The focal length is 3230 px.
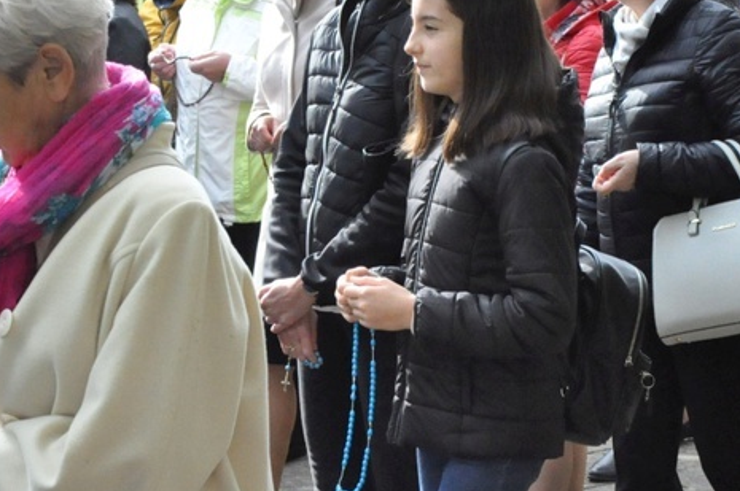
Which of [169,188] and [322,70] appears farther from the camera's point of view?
[322,70]

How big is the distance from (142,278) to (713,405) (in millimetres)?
4045

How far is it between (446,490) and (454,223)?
56 cm

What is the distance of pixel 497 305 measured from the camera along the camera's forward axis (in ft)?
21.3

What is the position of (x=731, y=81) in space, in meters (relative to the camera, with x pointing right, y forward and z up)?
(0.92, 8.25, 0.42)

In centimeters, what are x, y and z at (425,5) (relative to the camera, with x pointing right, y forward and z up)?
(12, 683, 51)

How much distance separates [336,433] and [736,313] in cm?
107

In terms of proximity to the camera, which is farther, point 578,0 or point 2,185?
point 578,0

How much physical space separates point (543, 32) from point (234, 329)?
81.0 inches

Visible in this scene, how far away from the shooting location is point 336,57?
8.01 meters

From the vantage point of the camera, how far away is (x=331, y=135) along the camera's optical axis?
7862 mm

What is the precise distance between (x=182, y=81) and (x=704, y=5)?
437 centimetres

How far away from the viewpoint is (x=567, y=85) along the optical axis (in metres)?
6.92

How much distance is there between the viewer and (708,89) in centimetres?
833

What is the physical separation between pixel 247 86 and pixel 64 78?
6.79m

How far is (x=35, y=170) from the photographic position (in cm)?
505

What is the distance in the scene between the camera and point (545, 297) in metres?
6.44

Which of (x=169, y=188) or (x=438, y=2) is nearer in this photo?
(x=169, y=188)

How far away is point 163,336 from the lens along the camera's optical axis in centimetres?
487

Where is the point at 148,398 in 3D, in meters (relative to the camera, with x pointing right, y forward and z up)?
(-0.33, 4.87, -0.23)

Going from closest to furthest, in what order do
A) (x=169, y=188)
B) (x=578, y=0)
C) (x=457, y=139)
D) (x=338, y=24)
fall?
(x=169, y=188) → (x=457, y=139) → (x=338, y=24) → (x=578, y=0)

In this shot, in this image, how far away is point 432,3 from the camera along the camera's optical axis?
22.3 feet

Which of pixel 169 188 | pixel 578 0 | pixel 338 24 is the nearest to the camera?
pixel 169 188
